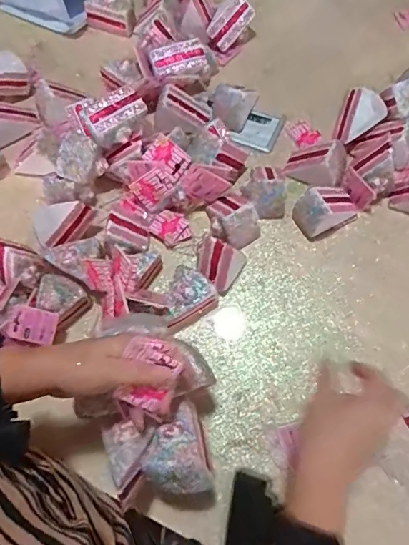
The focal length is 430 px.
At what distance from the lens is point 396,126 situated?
652 millimetres

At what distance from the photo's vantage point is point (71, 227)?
0.628 m

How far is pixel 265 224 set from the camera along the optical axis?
67.3 cm

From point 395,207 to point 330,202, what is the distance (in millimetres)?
120

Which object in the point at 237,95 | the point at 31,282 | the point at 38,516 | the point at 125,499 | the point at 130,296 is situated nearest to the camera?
the point at 38,516

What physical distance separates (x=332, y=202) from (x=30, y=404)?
0.506 m

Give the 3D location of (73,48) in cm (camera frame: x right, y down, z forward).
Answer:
(-25.5, -43.5, 83.7)

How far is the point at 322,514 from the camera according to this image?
0.361 metres

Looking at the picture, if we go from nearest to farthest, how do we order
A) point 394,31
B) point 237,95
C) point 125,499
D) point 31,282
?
point 125,499, point 31,282, point 237,95, point 394,31

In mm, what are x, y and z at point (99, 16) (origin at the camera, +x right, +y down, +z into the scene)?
(-197, -482, 809)

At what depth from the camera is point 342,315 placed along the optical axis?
615mm

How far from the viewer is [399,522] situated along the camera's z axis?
52.0cm

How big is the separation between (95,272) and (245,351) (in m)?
0.234

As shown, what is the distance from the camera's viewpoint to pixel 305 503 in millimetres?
369

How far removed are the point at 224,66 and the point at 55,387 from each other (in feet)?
2.127

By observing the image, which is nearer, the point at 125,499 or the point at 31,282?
the point at 125,499

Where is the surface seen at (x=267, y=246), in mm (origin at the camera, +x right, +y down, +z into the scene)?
(97, -40, 661)

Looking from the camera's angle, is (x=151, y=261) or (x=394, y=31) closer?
(x=151, y=261)

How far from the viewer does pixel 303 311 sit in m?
0.620

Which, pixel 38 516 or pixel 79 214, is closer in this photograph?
pixel 38 516

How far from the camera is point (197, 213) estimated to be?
0.674m

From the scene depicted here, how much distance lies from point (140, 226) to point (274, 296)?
22.8 cm

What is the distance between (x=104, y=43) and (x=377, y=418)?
79.3 cm
